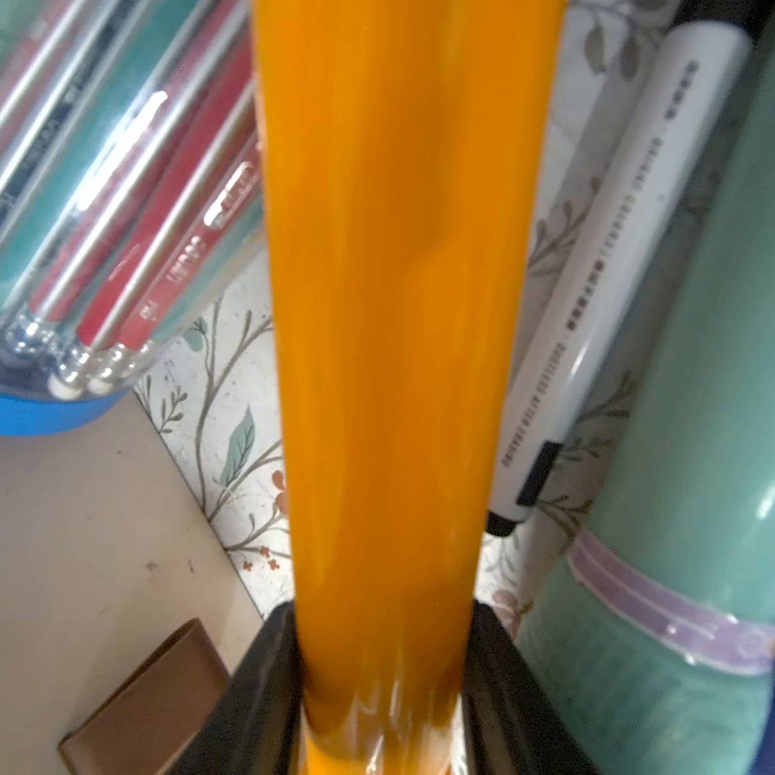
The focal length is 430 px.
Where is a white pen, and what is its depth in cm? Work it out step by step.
Position in the image: (705, 46)
Endpoints: (577, 240), (643, 272)
Span in the image = sqrt((643 - 577)^2 + (272 - 240)^2) = 73 px
True span: about 1.5 cm
Distance from the camera = focal length * true span / span in the image = 430 * 1.5 / 73 = 8.8 cm
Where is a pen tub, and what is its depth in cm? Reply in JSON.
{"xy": [42, 216], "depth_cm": 8.8}
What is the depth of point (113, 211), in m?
0.085
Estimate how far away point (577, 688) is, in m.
0.084
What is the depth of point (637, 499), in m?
0.081
